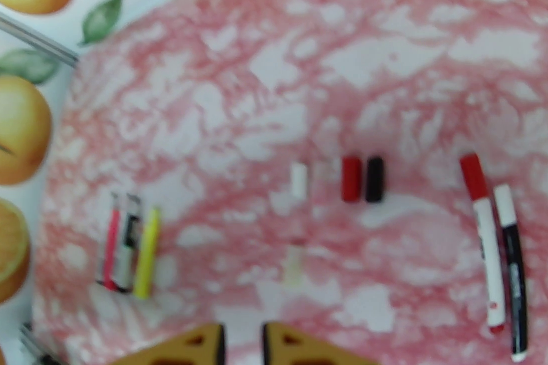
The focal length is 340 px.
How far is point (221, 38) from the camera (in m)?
0.438
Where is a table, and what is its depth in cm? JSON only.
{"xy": [394, 35], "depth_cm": 29.3}
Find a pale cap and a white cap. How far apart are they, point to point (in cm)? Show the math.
Pale cap: pixel (293, 267), depth ≈ 29.4 cm
White cap: pixel (298, 180), depth ≈ 30.1 cm
Difference across the image ≈ 7.9 cm
Depth difference = 30.1 - 29.4 = 0.7 cm
Total distance = √(difference across the image² + depth difference²) = √(7.9² + 0.7²) = 7.9 cm
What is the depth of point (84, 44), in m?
0.755
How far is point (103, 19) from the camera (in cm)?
66.0
